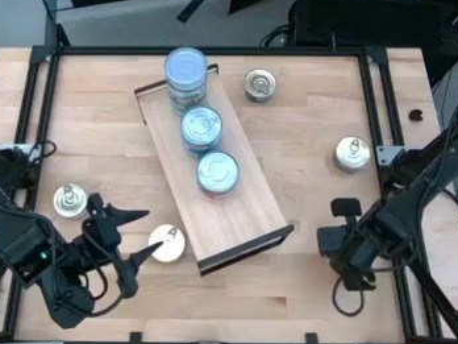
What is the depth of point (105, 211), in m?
0.740
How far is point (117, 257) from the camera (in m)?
0.694
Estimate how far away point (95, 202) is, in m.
0.724
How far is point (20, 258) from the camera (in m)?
0.610
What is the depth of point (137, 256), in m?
0.698
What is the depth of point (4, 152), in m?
0.894
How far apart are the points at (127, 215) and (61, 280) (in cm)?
16.7
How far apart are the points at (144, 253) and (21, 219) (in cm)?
20.8
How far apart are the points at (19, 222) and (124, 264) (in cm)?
17.9
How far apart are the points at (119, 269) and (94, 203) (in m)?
0.118
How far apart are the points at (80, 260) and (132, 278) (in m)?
0.086
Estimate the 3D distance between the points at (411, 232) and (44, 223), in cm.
58.9
